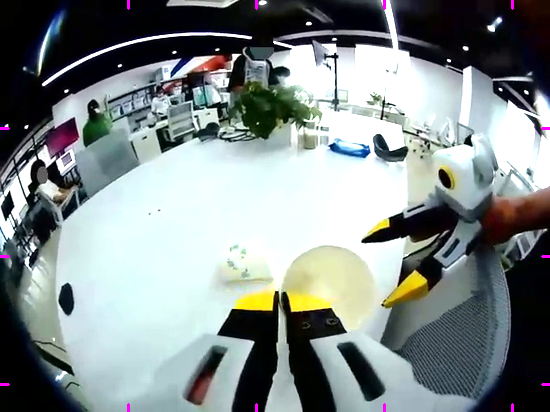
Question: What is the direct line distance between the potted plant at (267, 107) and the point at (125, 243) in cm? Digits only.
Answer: 63.9

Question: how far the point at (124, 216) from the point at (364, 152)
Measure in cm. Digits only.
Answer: 90.7

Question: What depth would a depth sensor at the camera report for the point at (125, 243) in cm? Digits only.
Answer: 34.0

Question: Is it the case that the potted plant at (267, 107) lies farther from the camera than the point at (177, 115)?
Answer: No.

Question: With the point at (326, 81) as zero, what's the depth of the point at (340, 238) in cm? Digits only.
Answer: -136.6

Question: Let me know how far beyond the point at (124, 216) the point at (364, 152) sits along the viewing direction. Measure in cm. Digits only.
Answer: 23.8

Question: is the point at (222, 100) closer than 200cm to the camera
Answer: No.

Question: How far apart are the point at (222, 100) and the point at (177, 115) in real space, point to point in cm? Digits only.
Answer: 153.3

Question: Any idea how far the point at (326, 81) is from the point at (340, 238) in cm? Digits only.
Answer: 209.2

